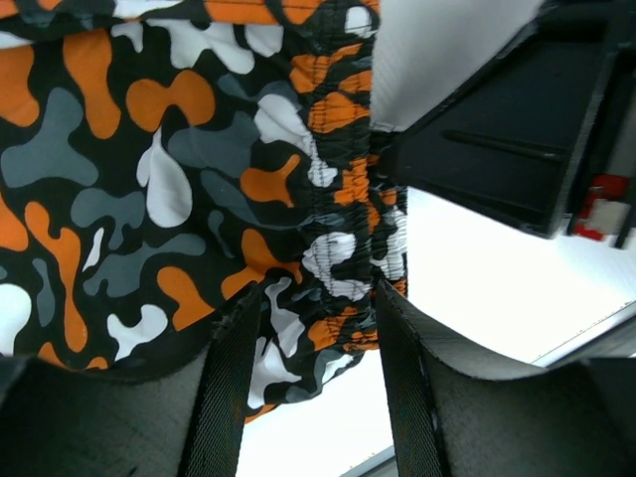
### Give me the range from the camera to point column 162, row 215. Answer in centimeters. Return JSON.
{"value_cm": 17.2}

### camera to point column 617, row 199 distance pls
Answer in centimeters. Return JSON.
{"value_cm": 10.0}

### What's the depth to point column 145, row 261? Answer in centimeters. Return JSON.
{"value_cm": 17.8}

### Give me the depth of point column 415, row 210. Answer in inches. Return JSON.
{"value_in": 8.6}

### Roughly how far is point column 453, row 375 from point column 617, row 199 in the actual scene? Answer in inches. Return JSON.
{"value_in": 3.0}

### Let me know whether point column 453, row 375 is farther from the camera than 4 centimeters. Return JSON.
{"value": true}

